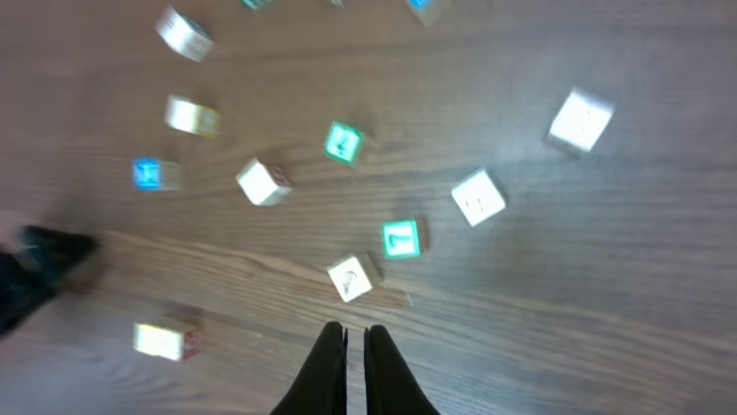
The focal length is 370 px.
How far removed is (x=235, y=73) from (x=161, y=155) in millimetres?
135

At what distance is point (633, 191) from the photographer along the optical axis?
268 mm

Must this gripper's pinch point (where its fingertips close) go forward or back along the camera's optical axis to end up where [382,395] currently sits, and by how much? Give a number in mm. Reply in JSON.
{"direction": "back", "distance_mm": 35}

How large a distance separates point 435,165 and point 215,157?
0.786 ft

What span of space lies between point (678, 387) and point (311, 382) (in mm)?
316

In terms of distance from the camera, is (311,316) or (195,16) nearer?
(311,316)

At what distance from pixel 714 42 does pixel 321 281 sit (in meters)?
0.350

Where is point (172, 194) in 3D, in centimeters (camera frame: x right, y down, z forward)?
(-22.3, -1.3, 43.0)

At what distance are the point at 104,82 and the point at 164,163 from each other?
17.2 centimetres

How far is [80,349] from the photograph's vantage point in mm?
494

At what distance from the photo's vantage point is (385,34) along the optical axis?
33.5 cm

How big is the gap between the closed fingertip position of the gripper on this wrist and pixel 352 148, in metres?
0.234

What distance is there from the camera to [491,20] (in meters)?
0.303

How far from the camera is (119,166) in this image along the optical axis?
462 millimetres

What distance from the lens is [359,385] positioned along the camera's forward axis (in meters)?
0.347

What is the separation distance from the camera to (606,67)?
0.274m

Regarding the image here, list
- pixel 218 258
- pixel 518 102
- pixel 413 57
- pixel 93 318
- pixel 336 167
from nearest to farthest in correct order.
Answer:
pixel 518 102 < pixel 413 57 < pixel 336 167 < pixel 218 258 < pixel 93 318

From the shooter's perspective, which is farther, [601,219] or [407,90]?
[407,90]

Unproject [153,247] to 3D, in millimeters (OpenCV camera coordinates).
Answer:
(-251, 49, 442)

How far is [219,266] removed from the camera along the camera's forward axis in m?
0.406

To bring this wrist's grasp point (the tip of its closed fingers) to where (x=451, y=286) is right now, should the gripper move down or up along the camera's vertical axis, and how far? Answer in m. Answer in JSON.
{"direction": "down", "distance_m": 0.033}

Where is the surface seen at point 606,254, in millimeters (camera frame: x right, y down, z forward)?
(178, 36, 274)

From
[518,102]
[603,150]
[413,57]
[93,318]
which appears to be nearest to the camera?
[603,150]

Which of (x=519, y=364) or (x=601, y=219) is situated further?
(x=519, y=364)

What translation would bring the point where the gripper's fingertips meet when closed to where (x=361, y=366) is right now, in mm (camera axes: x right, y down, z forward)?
(-4, 114, 252)

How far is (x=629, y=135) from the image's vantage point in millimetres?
269

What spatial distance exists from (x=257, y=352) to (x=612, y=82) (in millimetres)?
399
